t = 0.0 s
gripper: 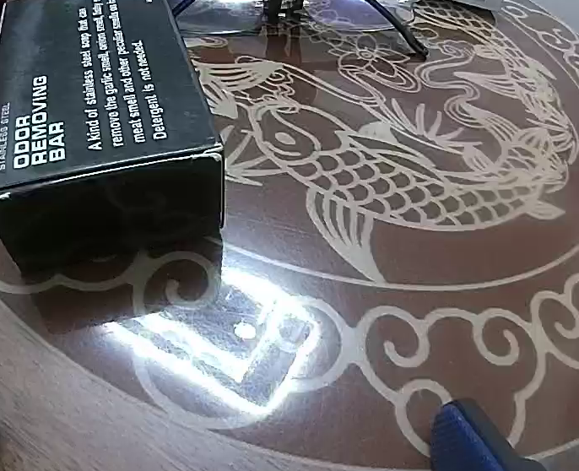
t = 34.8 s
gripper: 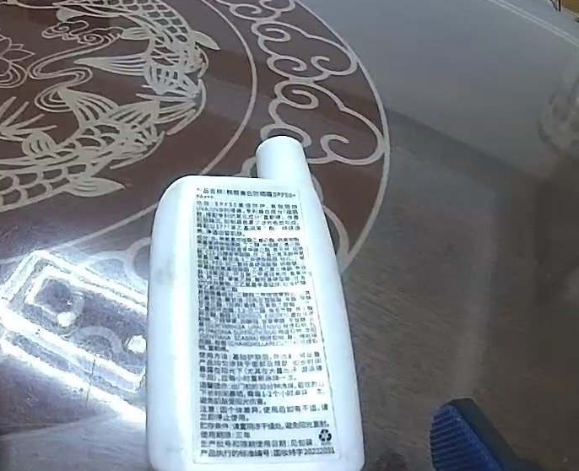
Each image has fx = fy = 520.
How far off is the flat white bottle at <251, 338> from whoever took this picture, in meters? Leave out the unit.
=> 0.119
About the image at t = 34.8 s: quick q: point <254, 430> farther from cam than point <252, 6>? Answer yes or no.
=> No
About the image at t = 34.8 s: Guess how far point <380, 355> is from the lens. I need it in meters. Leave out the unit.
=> 0.144
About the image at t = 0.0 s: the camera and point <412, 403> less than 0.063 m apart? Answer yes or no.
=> No
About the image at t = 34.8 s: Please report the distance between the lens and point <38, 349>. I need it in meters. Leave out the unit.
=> 0.121
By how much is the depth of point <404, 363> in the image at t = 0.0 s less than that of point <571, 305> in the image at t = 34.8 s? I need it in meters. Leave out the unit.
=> 0.045
